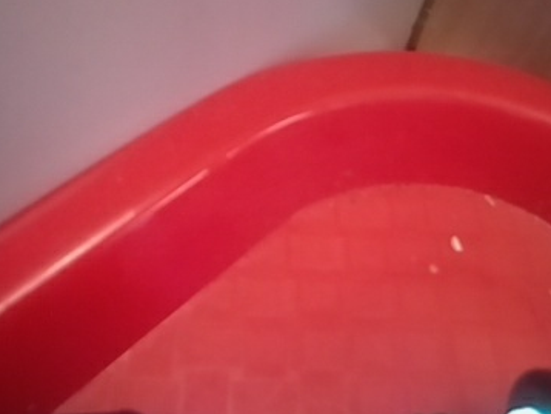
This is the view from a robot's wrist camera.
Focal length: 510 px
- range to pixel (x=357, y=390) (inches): 2.9
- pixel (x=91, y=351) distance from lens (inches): 2.8
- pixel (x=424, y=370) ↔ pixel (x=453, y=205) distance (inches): 1.2
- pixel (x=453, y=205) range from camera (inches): 3.5
